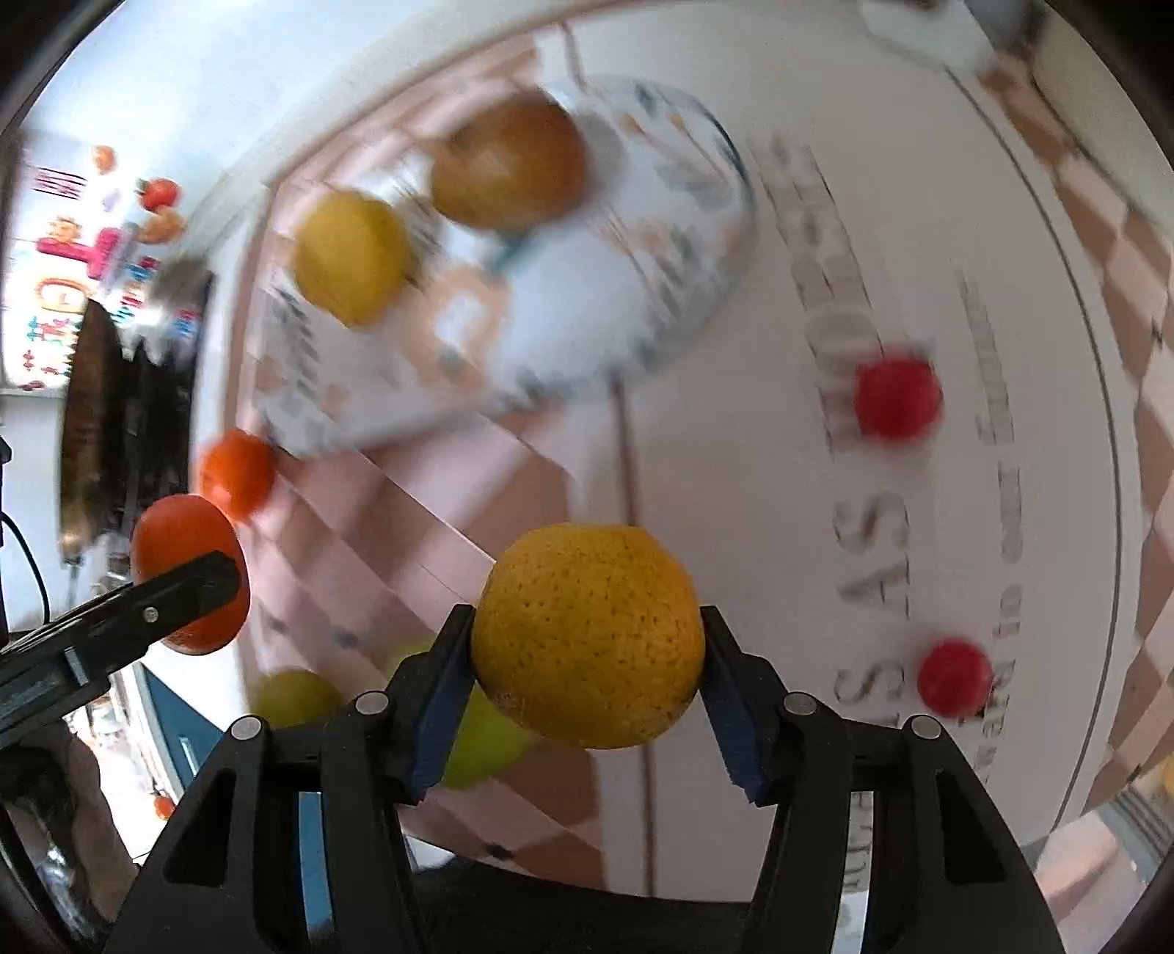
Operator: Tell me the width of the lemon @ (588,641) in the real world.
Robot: 0.050 meters
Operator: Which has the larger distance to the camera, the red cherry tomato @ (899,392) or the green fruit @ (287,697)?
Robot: the green fruit
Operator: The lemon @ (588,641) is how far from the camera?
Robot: 0.083 meters
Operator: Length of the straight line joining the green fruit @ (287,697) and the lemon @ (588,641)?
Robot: 0.206 meters
